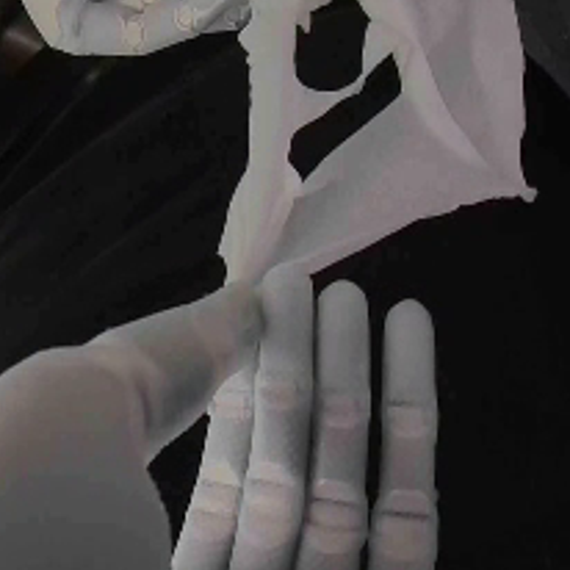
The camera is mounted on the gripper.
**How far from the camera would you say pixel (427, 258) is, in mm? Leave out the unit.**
606

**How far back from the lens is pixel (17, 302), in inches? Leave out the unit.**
33.9

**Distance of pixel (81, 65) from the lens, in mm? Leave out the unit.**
1006

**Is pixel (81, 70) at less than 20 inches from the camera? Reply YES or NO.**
NO.

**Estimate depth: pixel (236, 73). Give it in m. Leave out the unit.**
0.915

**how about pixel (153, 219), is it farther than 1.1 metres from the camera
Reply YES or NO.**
NO.

